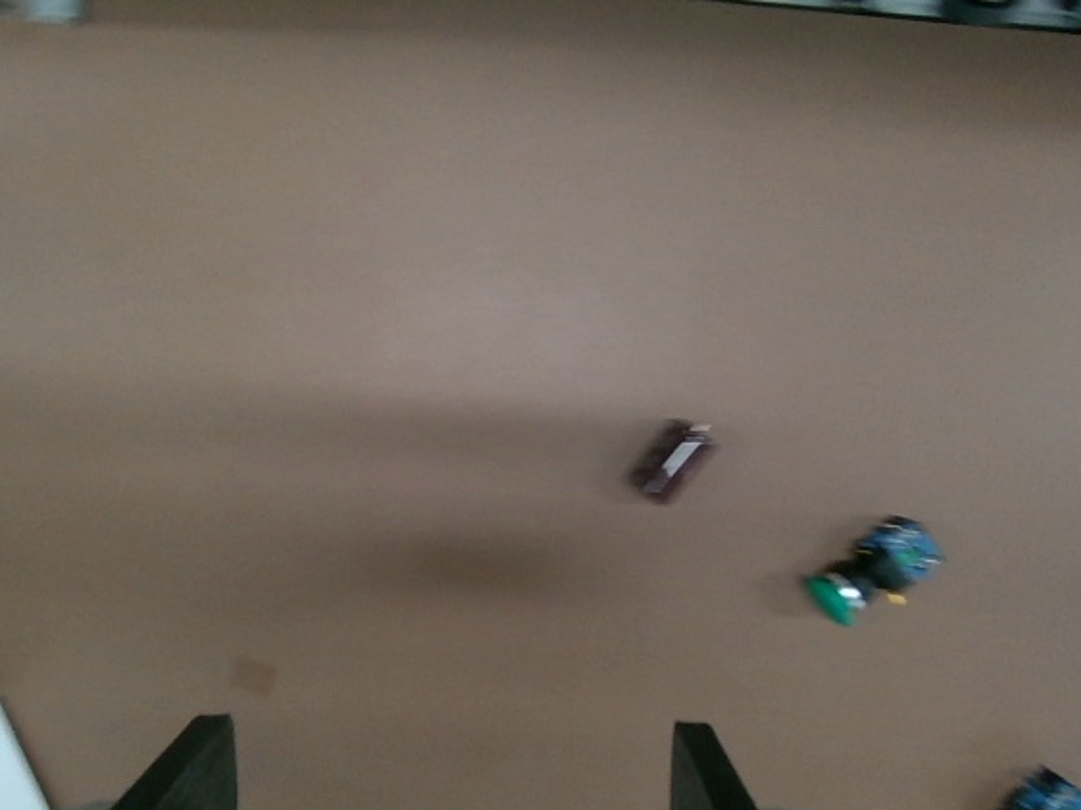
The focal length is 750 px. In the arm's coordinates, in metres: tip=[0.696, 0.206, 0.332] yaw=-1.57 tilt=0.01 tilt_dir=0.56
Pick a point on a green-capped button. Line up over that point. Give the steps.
Green-capped button: at (866, 574)
Spot straight below the gripper: (491, 502)
Offset right in the image: about 0.241 m
Offset up in the image: about -0.048 m
Image right, in the arm's axes = (cos(yaw), sin(yaw)) = (cos(-1.57), sin(-1.57)) = (0.001, -1.000)
Image up, in the arm's axes = (-sin(yaw), cos(yaw)) = (1.000, 0.001)
Move = offset right * image right + offset up * image up = 0.241 * (0.001, -1.000) + (-0.048) * (1.000, 0.001) = (-0.048, -0.241) m
New position = tip + move = (0.696, 0.206) + (-0.048, -0.241) = (0.648, -0.035) m
Distance to move = sqrt((-0.048)^2 + (-0.241)^2) = 0.246 m
Already lined up (within 0.02 m)? 0.246 >= 0.02, so no
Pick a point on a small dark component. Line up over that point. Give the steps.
Small dark component: at (674, 462)
Spot straight below the gripper: (491, 502)
Offset right in the image: about 0.115 m
Offset up in the image: about 0.027 m
Image right, in the arm's axes = (cos(yaw), sin(yaw)) = (cos(-1.57), sin(-1.57)) = (0.001, -1.000)
Image up, in the arm's axes = (-sin(yaw), cos(yaw)) = (1.000, 0.001)
Move = offset right * image right + offset up * image up = 0.115 * (0.001, -1.000) + 0.027 * (1.000, 0.001) = (0.027, -0.115) m
New position = tip + move = (0.696, 0.206) + (0.027, -0.115) = (0.723, 0.091) m
Distance to move = sqrt(0.027^2 + (-0.115)^2) = 0.118 m
Already lined up (within 0.02 m)? 0.118 >= 0.02, so no
